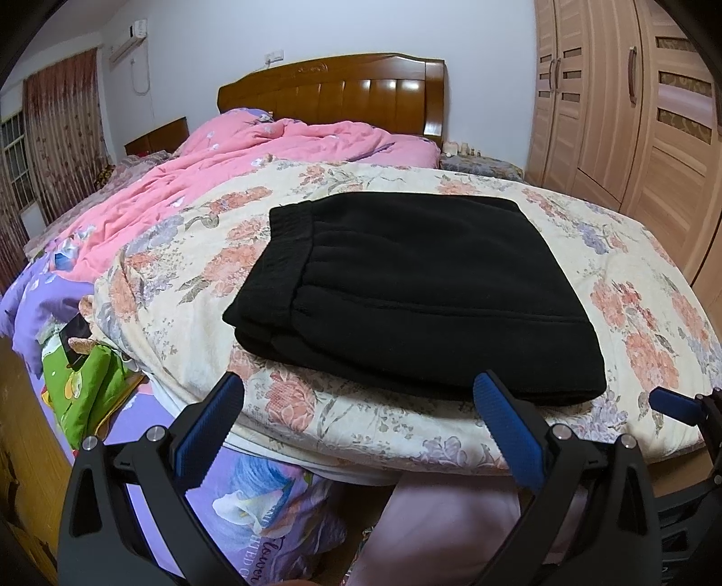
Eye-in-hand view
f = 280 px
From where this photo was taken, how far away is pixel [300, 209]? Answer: The camera is separated from pixel [300, 209] by 11.0 inches.
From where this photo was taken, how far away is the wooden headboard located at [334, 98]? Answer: The camera is separated from the wooden headboard located at [334, 98] by 57.8 inches.
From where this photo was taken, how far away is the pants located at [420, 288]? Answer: The camera is separated from the pants located at [420, 288] by 7.4 inches.
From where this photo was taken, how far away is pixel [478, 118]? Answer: The camera is separated from pixel [478, 118] by 56.0 inches.
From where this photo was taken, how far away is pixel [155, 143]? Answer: The camera is separated from pixel [155, 143] by 83.3 inches.
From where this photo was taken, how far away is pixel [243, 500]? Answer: The camera is separated from pixel [243, 500] by 8.2 inches.
